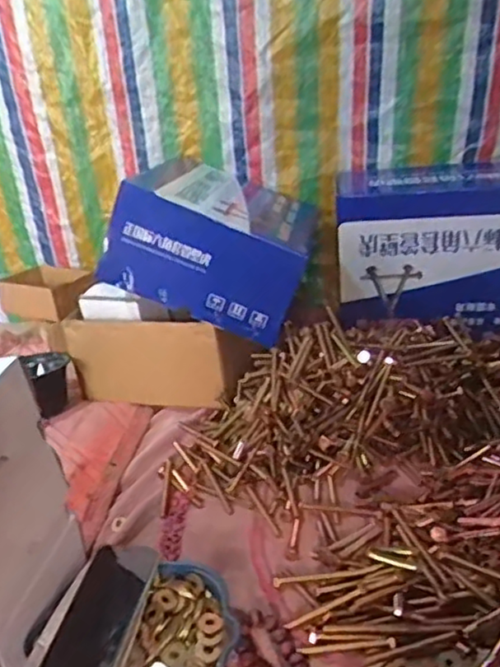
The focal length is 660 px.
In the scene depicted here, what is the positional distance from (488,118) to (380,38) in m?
0.247

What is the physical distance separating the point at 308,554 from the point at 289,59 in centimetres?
84.5

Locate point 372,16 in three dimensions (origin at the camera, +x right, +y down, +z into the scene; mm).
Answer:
(204, -525, 1106)

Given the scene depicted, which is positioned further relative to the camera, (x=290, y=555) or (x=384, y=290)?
(x=384, y=290)

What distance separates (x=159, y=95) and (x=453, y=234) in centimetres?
59.1

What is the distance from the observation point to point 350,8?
110.5cm

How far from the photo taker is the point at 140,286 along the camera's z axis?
100.8 cm

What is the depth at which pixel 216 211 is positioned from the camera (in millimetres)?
994

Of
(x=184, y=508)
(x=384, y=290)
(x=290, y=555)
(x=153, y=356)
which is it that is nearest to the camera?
(x=290, y=555)

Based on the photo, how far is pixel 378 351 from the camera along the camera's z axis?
969 millimetres

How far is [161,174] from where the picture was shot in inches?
46.38

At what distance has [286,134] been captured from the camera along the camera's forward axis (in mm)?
1253

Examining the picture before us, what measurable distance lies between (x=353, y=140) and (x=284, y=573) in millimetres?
827

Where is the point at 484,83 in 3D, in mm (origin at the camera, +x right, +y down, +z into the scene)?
(411, -437, 1156)

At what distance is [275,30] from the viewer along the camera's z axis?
1154 mm

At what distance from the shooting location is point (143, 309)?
1081 mm

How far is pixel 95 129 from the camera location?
126.4 cm

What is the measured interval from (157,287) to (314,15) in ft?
1.754

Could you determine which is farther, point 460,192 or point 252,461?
point 460,192

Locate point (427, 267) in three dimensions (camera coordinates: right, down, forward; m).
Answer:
(0.314, -0.117, 1.159)

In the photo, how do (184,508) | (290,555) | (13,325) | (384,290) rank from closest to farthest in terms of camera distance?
(290,555), (184,508), (384,290), (13,325)

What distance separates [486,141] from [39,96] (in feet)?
2.717
